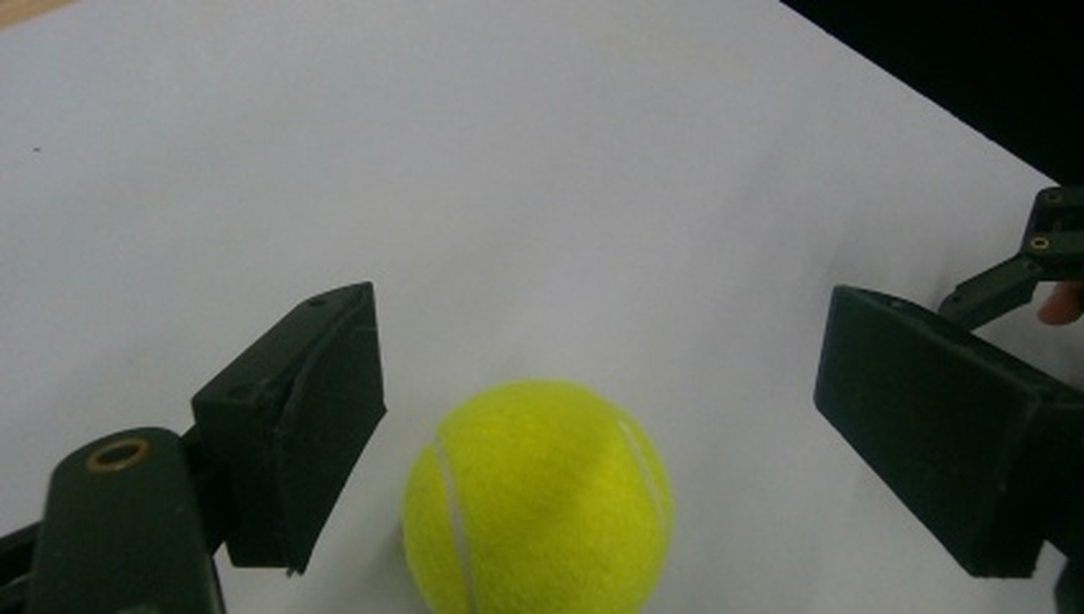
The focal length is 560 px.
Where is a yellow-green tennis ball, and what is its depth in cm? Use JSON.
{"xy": [540, 505], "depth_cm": 11.3}
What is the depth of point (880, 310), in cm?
8.8
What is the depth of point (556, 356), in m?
0.202
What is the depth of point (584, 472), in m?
0.117
